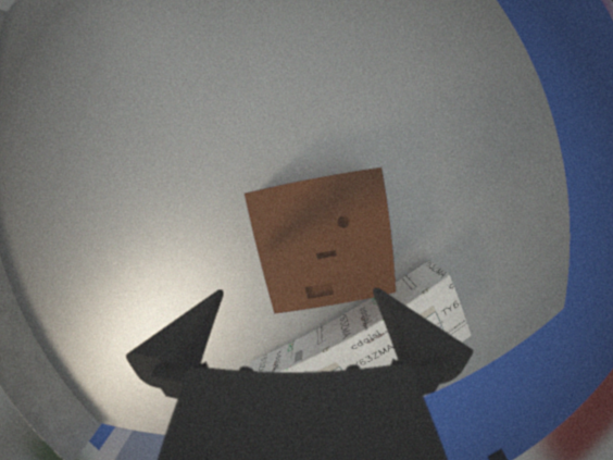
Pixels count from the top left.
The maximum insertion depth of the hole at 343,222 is 4 millimeters.
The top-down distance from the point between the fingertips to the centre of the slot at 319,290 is 16 millimeters.
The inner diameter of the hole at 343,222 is 8 millimeters.
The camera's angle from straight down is 11°.
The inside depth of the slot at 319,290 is 3 millimeters.
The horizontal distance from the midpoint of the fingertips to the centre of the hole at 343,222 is 48 millimeters.
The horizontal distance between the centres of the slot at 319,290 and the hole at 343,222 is 50 millimeters.
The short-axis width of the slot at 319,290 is 9 millimeters.
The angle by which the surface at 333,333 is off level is 90°.
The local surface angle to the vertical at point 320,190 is 90°.
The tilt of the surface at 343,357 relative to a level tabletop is 0°.
